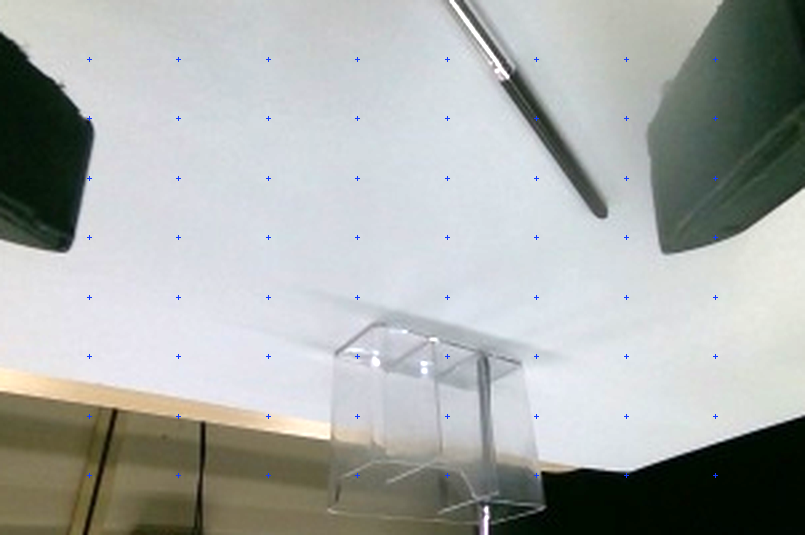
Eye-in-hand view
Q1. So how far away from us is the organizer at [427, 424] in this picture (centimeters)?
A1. 33.6cm

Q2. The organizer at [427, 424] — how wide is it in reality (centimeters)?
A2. 13.6cm

